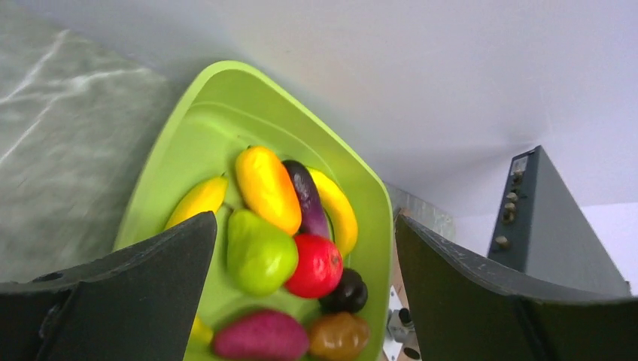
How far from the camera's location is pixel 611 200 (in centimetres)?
74.2

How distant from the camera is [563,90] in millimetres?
348

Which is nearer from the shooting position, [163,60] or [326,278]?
[163,60]

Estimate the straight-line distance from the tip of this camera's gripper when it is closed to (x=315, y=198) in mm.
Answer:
264

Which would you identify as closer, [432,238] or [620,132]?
[432,238]

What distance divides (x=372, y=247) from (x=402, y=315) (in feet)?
0.518

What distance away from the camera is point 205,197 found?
309 mm

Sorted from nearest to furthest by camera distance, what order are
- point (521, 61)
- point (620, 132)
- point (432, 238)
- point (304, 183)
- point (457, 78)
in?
point (432, 238) → point (521, 61) → point (457, 78) → point (304, 183) → point (620, 132)

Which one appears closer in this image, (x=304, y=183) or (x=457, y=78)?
(x=457, y=78)

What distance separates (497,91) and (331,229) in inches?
10.89

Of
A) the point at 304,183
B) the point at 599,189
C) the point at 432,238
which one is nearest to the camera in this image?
the point at 432,238

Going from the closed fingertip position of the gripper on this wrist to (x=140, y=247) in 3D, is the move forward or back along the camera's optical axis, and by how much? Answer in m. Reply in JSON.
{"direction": "back", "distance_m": 0.051}

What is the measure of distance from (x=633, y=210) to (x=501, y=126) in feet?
1.964

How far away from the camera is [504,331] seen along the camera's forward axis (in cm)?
6.2

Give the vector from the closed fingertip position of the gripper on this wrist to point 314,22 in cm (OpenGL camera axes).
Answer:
(0.3, 15.2, -12.2)

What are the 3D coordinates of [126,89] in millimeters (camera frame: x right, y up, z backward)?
(-178, 87, -299)

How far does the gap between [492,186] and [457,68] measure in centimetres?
45.4

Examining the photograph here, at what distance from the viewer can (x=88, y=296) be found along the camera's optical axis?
0.219 feet

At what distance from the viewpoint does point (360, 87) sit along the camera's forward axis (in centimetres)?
36.0

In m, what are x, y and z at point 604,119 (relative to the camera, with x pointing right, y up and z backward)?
(0.358, 0.079, -0.401)

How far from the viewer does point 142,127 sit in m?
0.304

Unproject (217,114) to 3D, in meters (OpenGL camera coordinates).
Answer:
(-0.111, 0.075, -0.360)

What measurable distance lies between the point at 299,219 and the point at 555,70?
305 millimetres

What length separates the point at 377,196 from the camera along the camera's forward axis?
491 millimetres

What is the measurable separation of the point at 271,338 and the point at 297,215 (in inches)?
5.15

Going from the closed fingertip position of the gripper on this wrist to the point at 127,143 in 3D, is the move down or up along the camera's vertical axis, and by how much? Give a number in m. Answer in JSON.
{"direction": "up", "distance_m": 0.053}

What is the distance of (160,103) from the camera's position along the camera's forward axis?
1.055 ft
